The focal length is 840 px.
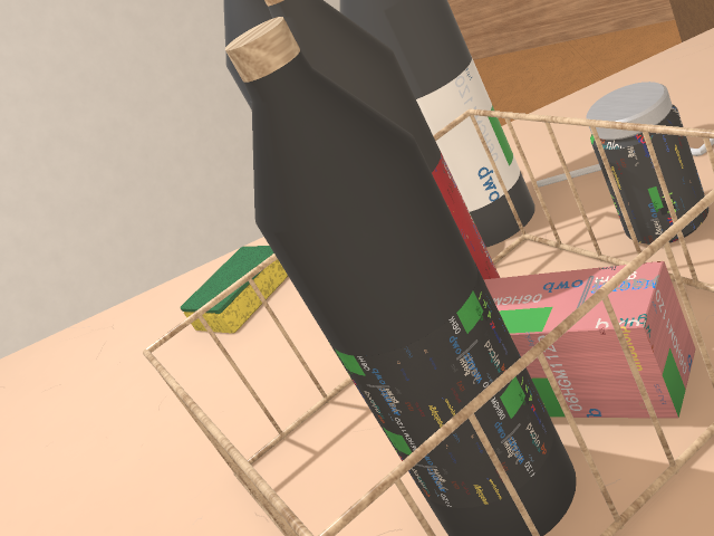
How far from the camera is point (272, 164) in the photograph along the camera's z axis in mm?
381

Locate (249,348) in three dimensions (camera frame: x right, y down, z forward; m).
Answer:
(-0.105, 0.079, 0.814)

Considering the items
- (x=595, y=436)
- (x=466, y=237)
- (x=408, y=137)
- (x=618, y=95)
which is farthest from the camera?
(x=618, y=95)

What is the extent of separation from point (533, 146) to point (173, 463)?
0.485 metres

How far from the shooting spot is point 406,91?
0.546 metres

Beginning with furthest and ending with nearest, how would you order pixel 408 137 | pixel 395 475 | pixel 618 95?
pixel 618 95 > pixel 408 137 > pixel 395 475

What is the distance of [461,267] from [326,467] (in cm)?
25.9

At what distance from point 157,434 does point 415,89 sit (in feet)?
1.255

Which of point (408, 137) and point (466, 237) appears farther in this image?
point (466, 237)

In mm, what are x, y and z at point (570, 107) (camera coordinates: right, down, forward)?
(235, -176, 924)

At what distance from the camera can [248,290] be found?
2.839ft

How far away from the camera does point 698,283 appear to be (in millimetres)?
580

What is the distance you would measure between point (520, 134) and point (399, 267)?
22.88 inches

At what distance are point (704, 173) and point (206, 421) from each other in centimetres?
46.5

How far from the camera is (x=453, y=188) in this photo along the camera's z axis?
0.581 metres

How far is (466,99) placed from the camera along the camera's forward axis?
2.305ft

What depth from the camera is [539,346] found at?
15.61 inches

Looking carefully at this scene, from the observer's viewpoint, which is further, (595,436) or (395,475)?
(595,436)

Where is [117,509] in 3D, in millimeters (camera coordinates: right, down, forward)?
(-198, 200, 693)

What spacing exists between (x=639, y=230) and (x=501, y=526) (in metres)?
0.280

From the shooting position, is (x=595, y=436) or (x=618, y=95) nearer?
(x=595, y=436)

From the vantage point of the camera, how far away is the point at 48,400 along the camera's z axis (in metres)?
0.932

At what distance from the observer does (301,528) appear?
369mm
